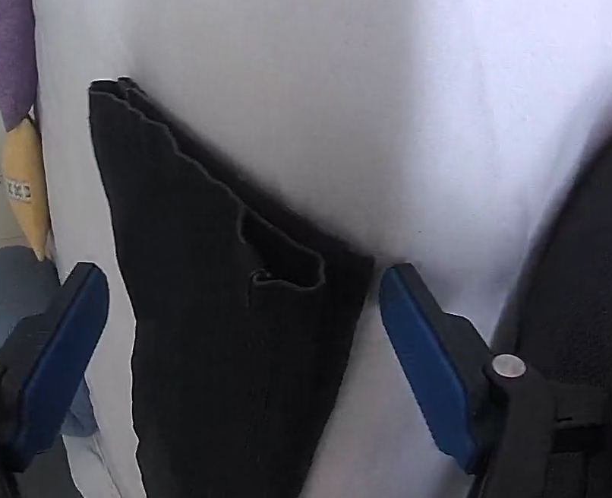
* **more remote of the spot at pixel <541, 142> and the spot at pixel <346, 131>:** The spot at pixel <346, 131>.
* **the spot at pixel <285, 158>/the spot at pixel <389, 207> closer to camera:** The spot at pixel <389, 207>.
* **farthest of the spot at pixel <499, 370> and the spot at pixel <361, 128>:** The spot at pixel <361, 128>.
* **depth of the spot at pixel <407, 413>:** 13.9 cm.
